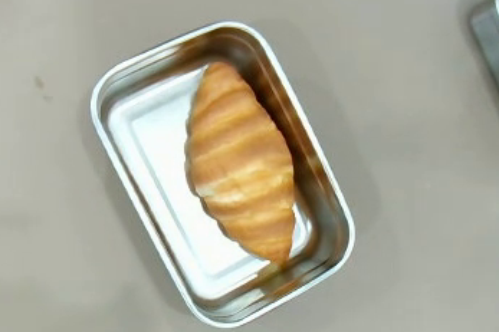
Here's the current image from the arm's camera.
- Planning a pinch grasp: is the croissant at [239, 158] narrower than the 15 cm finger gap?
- Yep
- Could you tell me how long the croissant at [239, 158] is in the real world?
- 12.6 cm
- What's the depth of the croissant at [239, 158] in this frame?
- 33.9 cm
